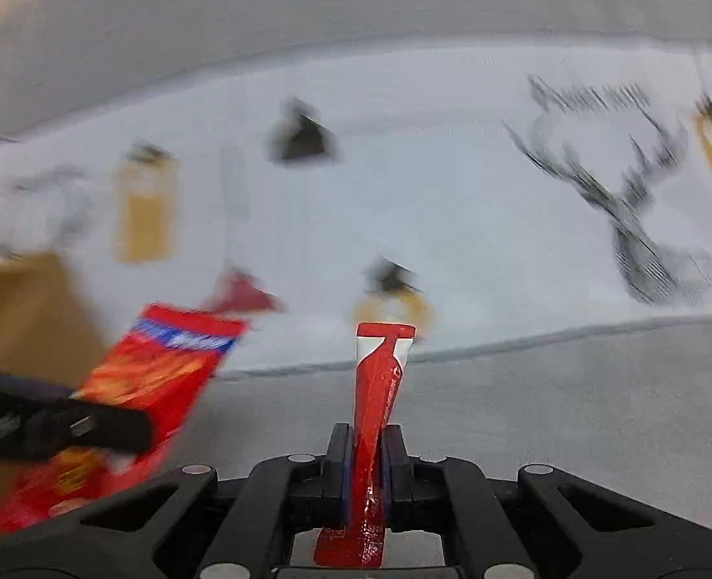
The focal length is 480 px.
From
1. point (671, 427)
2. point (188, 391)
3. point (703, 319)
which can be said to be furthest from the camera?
point (703, 319)

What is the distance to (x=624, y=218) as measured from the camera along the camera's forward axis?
1.296 ft

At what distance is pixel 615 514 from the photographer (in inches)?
2.75

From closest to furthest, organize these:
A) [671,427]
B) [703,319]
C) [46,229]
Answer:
[671,427] < [703,319] < [46,229]

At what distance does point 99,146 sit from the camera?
0.473 metres

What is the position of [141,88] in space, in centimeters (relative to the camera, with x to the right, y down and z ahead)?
(-24.2, -23.1, 47.4)

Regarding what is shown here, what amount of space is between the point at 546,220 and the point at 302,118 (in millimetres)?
249

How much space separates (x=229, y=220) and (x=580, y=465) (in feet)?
1.176

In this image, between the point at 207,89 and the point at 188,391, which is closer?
the point at 188,391

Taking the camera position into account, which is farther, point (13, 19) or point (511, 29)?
point (13, 19)

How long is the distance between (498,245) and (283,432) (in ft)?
0.773

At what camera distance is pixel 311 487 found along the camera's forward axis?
0.302 ft

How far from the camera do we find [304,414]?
13.12 inches

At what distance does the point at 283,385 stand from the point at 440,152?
0.250 m

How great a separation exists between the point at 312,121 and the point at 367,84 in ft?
0.215

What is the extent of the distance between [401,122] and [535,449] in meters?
0.314

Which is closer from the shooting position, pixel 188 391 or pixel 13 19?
pixel 188 391

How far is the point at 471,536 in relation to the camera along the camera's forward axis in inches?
2.58

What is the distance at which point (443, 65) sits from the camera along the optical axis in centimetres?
44.1

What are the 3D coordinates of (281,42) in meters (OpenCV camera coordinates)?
(-0.079, -0.262, 0.458)

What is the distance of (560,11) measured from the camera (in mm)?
425

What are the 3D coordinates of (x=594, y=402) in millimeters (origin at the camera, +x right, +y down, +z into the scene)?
(161, 74, 292)

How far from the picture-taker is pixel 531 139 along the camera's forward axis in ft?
1.389
